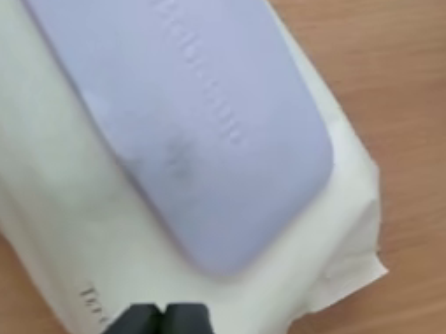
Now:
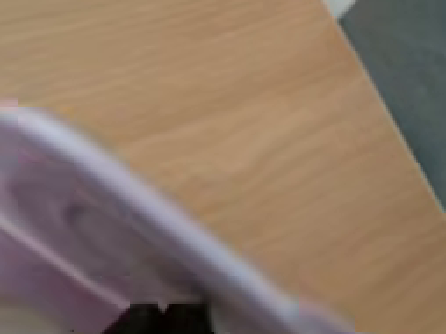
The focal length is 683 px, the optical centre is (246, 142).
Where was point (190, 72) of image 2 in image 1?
out of view
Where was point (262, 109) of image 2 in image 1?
out of view
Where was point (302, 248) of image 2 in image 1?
[375, 42]
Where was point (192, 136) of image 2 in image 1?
out of view
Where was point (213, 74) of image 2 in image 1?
out of view
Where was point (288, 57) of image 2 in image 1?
out of view
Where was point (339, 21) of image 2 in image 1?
out of view
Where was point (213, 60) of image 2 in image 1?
out of view
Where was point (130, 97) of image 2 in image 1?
out of view
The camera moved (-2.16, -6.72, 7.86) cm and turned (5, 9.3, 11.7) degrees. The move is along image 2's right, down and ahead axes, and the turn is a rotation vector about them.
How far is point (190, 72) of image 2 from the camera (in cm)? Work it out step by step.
Match in image 1: out of view, so can't triangulate
Depth by eye ≈ 27.9 cm
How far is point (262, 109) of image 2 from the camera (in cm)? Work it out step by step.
Match in image 1: out of view, so can't triangulate
Depth by eye ≈ 28.3 cm
